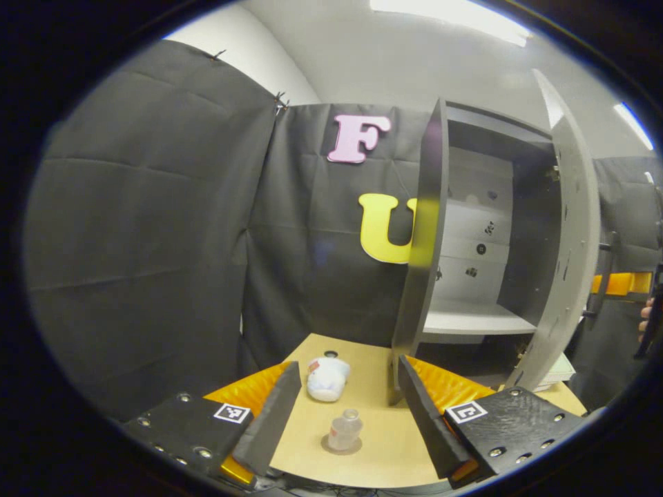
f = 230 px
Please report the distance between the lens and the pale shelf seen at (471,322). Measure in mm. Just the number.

473

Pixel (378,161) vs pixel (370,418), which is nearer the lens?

pixel (370,418)

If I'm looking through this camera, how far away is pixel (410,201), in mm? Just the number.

900

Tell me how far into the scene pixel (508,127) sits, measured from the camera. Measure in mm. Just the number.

362

